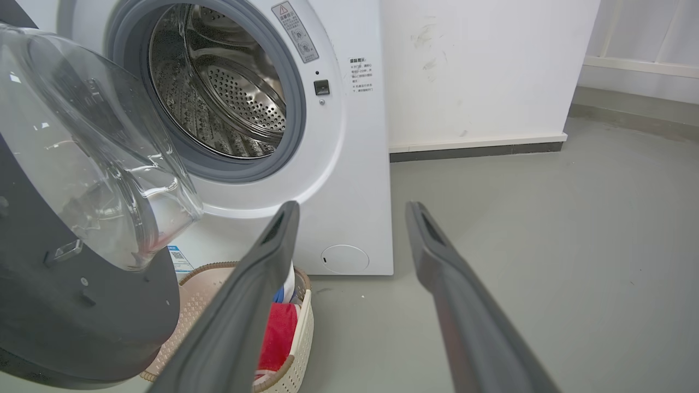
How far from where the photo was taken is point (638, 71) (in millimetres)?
1190

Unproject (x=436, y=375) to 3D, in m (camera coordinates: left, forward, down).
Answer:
(-0.170, 0.501, 0.342)

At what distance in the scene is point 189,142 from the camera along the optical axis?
57.4 centimetres

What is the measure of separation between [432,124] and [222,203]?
79.7cm

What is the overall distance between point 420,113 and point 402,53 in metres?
0.221

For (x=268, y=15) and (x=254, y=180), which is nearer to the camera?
(x=268, y=15)

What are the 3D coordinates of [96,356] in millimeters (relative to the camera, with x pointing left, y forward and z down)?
(183, 189, 119)

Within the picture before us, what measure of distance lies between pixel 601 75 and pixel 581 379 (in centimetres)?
146.9

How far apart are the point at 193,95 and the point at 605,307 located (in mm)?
1146

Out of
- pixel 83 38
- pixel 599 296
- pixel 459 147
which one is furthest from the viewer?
pixel 459 147

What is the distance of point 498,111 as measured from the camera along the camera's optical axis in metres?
0.977

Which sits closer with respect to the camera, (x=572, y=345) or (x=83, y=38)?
(x=83, y=38)

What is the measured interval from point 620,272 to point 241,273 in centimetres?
87.4

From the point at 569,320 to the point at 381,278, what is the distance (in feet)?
1.331

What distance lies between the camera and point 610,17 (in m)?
1.091

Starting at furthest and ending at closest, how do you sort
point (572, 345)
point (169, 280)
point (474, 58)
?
1. point (474, 58)
2. point (572, 345)
3. point (169, 280)

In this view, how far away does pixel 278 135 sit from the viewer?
2.861 ft

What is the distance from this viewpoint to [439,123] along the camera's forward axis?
40.29 inches

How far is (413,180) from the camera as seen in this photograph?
1.014m

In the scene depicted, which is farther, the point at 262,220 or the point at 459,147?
the point at 459,147

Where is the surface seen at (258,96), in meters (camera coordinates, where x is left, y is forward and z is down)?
(0.270, 0.821, -0.299)

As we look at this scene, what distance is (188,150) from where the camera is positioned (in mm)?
558

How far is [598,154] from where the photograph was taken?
3.202 ft
